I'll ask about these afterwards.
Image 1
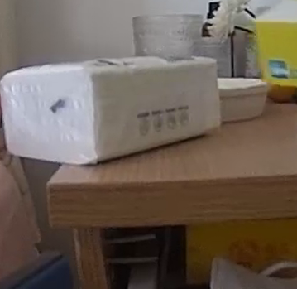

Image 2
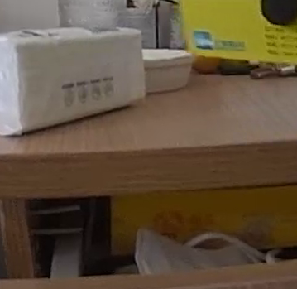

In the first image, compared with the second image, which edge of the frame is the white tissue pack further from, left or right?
left
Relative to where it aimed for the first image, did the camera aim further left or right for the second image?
right
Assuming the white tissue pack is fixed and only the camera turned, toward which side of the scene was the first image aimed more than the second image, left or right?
left
